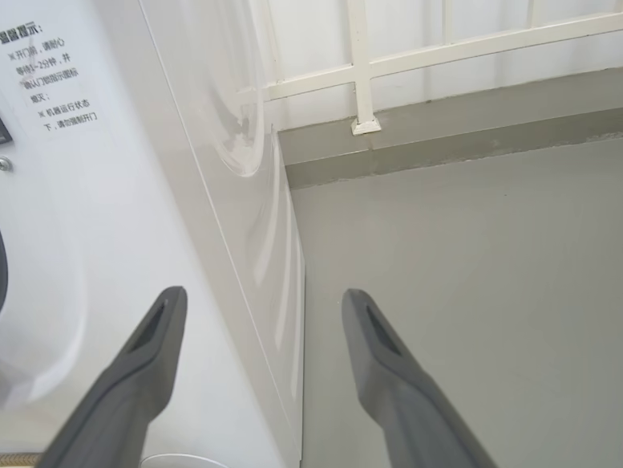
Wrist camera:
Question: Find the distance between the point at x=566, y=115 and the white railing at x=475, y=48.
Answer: 24.5 cm.

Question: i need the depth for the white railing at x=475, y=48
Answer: 89.7 cm.

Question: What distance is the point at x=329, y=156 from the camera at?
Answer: 94.8 cm.

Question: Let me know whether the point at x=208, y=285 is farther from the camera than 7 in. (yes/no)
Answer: Yes.

